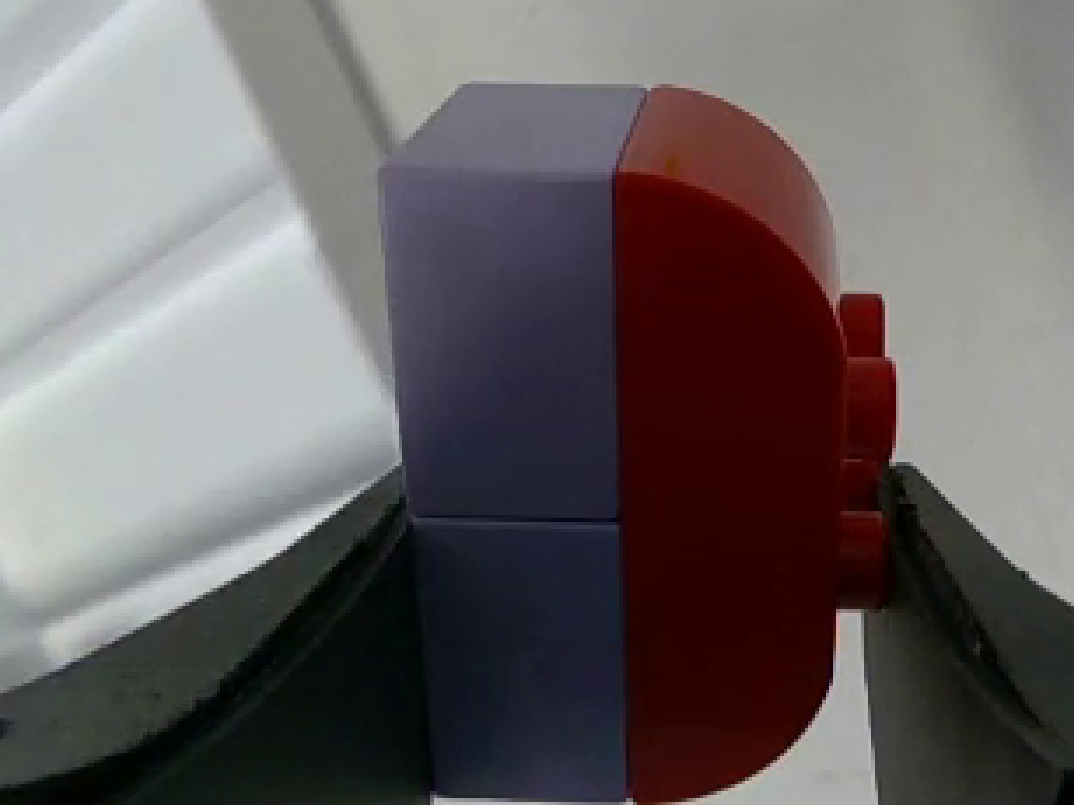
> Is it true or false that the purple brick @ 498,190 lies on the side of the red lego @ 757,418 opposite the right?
true
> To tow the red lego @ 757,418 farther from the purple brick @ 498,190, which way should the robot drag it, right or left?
right
